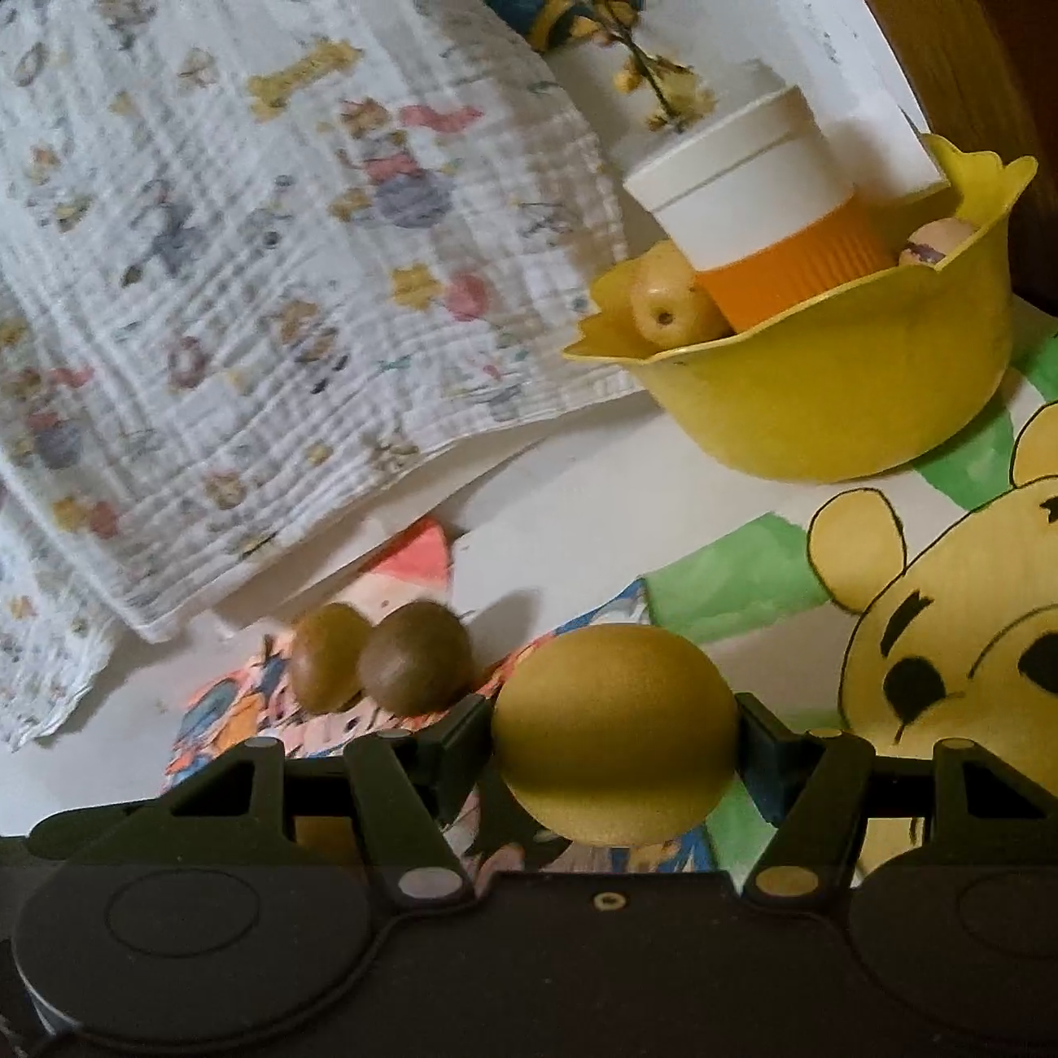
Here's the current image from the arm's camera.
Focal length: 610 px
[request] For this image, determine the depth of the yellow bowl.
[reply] 19 cm
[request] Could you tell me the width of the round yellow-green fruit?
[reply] 5 cm
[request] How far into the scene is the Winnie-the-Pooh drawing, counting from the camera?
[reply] 15 cm
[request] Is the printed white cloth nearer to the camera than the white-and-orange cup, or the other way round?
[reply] The white-and-orange cup
